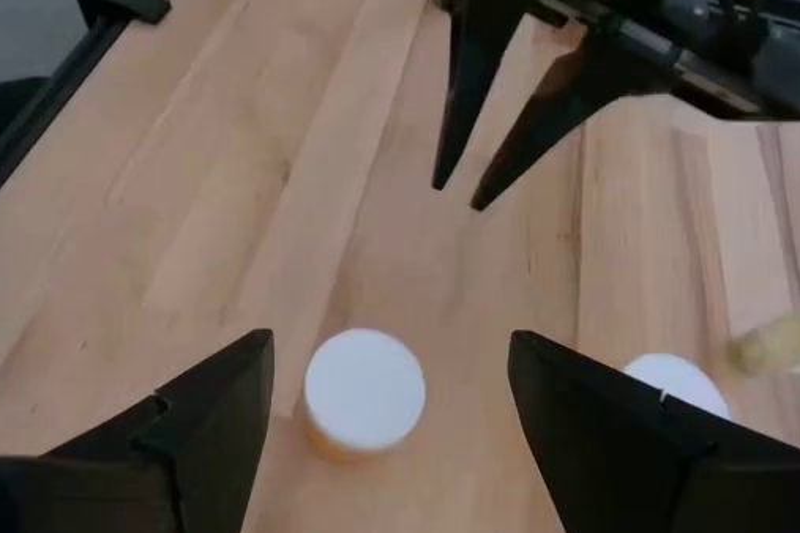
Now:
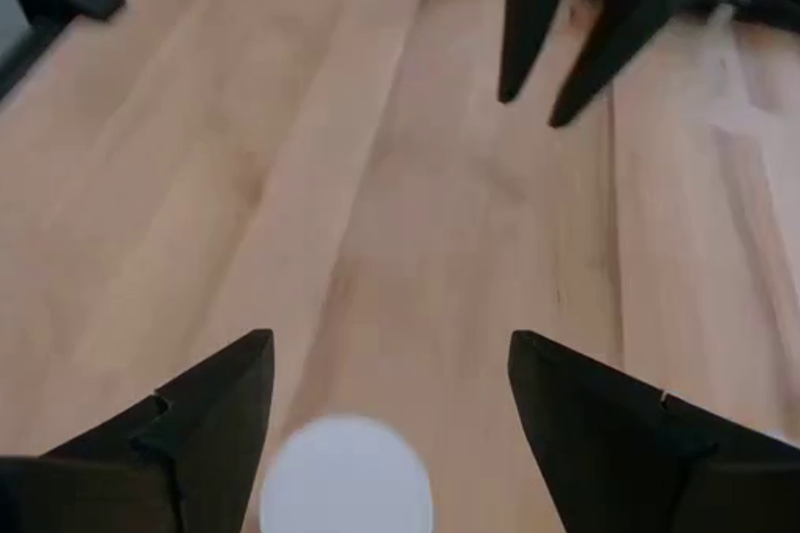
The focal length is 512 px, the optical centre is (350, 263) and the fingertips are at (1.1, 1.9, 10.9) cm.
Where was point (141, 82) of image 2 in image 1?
[187, 78]
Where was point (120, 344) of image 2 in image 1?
[181, 295]
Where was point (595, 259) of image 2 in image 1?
[561, 232]
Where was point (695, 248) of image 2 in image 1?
[644, 227]
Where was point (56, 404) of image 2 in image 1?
[132, 344]
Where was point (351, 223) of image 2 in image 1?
[361, 204]
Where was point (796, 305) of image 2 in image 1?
[721, 277]
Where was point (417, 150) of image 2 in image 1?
[417, 144]
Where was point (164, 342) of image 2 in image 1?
[217, 295]
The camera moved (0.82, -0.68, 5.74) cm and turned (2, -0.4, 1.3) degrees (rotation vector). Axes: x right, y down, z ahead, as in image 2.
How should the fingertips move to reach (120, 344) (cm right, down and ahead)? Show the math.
In image 1: (181, 295)
Lens distortion: small
With the camera's turn undone = (181, 295) rotated by (-2, 0.4, -1.3) degrees = (185, 317)
Parallax in x = 185 - 120 = 65 px
Pixels from centre = 185 - 350 = -165 px
Depth = (focal length × move right - pixels from centre × move ahead) / parallax = (512 × 0.82 - (-165) × 5.74) / 65 = (419.84 - (-947.1)) / 65 = 1366.94 / 65 = 21.0 cm
Right of the camera = (x - centre x) × depth / focal length = (120 - 350) × 21.0 / 512 = -9.4 cm
Down from the camera = (y - centre y) × depth / focal length = (344 - 263) × 21.0 / 512 = 3.3 cm
Offset = (right, down, depth) - fingertips = (-9.4, 3.3, 21.0) - (1.1, 1.9, 10.9) = (-10.5, 1.4, 10.1) cm
Would closing now pinch that exact spot? no
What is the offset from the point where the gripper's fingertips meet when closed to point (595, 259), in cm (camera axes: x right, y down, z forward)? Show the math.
In image 1: (561, 232)
Lens distortion: small
With the camera's turn undone = (561, 232) rotated by (-2, 0.4, -1.3) degrees = (564, 245)
Parallax in x = 564 - 595 = -31 px
Pixels from centre = 564 - 350 = 214 px
Depth = (focal length × move right - pixels from centre × move ahead) / parallax = (512 × 0.82 - 214 × 5.74) / (-31) = (419.84 - 1228.36) / (-31) = -808.52 / (-31) = 26.1 cm
Right of the camera = (x - centre x) × depth / focal length = (595 - 350) × 26.1 / 512 = 12.5 cm
Down from the camera = (y - centre y) × depth / focal length = (259 - 263) × 26.1 / 512 = -0.2 cm
Offset = (right, down, depth) - fingertips = (12.5, -0.2, 26.1) - (1.1, 1.9, 10.9) = (11.4, -2.1, 15.2) cm
Would closing now pinch that exact spot? no
